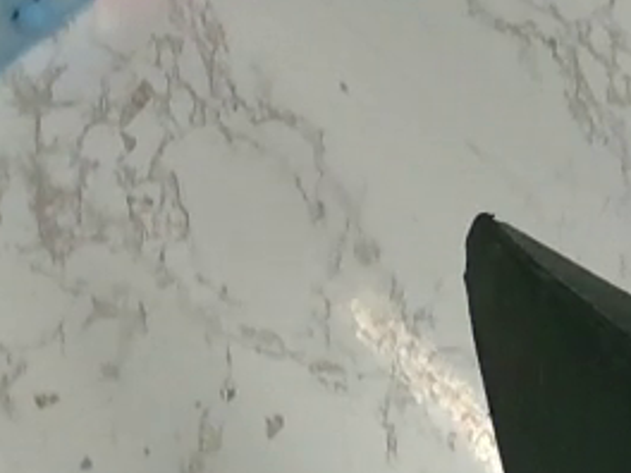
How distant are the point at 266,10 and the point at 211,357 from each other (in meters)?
0.180

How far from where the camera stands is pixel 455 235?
0.476 metres

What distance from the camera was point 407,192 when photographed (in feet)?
1.559

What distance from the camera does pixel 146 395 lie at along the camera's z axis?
43.3 centimetres

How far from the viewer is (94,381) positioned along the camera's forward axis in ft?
1.408

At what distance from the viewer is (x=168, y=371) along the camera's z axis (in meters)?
0.437

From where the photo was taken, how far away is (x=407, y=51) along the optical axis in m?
0.491

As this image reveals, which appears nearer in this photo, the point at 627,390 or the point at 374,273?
the point at 627,390

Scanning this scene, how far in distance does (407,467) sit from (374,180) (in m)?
0.135

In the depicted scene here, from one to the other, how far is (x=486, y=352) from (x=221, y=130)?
1.099 feet

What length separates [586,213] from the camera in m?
0.491

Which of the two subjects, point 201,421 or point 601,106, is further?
point 601,106

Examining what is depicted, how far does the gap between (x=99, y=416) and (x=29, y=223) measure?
96 mm

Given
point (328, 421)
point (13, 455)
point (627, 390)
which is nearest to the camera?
point (627, 390)

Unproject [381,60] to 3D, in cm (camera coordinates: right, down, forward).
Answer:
(3.3, -9.1, 48.8)

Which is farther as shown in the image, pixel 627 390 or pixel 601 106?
pixel 601 106

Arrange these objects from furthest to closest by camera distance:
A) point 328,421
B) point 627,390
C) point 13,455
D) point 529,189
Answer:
point 529,189, point 328,421, point 13,455, point 627,390

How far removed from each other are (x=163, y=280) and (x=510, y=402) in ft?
1.068

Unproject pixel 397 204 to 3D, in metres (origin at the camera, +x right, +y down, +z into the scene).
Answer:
(0.040, -0.017, 0.473)

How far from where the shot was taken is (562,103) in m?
0.501

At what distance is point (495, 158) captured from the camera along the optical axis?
1.600 ft

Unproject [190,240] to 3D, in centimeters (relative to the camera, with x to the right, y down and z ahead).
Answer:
(-6.1, 0.2, 45.0)

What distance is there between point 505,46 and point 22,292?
278 millimetres
